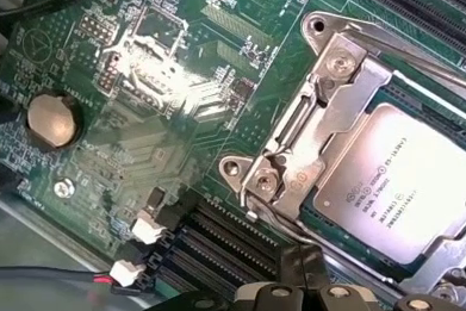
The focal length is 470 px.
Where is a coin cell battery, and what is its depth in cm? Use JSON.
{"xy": [50, 119], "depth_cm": 17.1}
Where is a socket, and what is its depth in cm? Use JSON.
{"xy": [293, 149], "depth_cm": 15.2}
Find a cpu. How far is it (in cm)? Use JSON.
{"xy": [407, 182], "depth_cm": 14.4}
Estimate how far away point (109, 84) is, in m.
0.168
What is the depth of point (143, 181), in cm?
17.4
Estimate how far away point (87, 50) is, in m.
0.167
